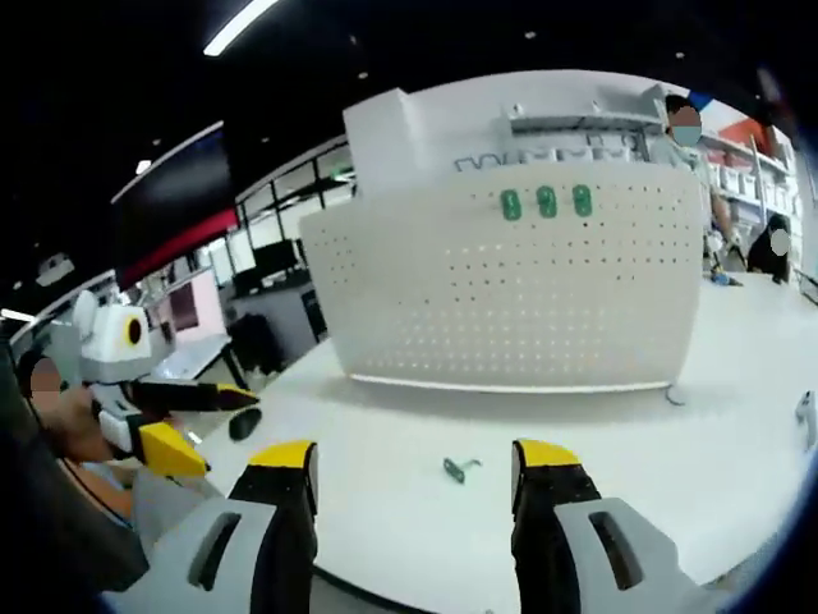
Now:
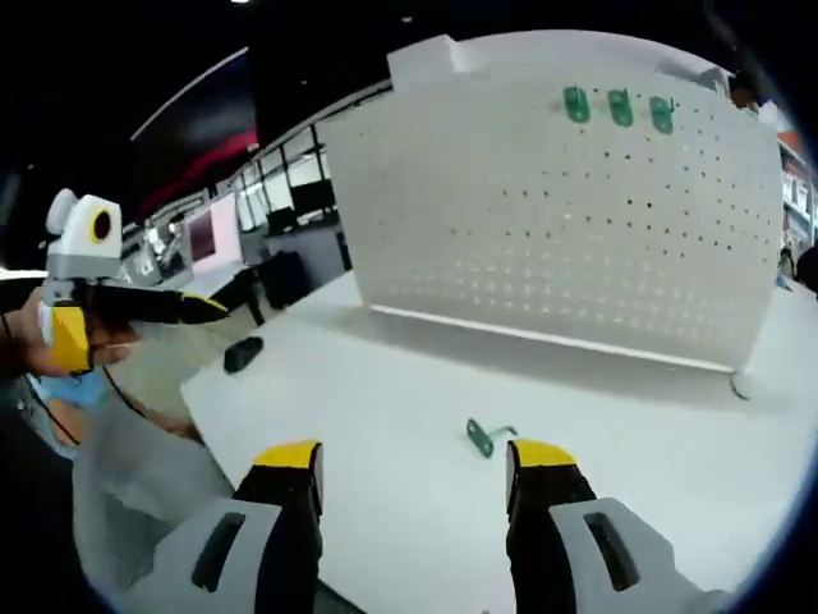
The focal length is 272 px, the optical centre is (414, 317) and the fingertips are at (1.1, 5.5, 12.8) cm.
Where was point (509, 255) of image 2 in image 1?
[465, 327]
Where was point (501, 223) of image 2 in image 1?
[456, 302]
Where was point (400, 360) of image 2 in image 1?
[381, 419]
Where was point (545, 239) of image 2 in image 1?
[494, 313]
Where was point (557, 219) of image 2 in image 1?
[503, 295]
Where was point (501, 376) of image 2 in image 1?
[469, 424]
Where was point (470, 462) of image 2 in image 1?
[449, 492]
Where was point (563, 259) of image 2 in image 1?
[512, 327]
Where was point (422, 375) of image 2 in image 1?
[403, 430]
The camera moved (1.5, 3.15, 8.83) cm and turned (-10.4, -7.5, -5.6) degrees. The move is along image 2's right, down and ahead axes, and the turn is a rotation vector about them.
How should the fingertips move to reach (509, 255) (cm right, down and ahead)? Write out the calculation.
In image 1: (465, 327)
Lens distortion: too large to triangulate
Depth by eye ≈ 32.7 cm
Right of the camera ≈ 12.2 cm
Down from the camera ≈ -7.9 cm
Offset = (right, down, depth) - fingertips = (12.2, -7.9, 32.7) - (1.1, 5.5, 12.8) = (11.1, -13.4, 19.9) cm
Between the fingers? no
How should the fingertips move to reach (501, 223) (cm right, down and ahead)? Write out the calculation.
In image 1: (456, 302)
Lens distortion: too large to triangulate
Depth by eye ≈ 31.1 cm
Right of the camera ≈ 10.9 cm
Down from the camera ≈ -11.7 cm
Offset = (right, down, depth) - fingertips = (10.9, -11.7, 31.1) - (1.1, 5.5, 12.8) = (9.8, -17.2, 18.3) cm
Between the fingers? no
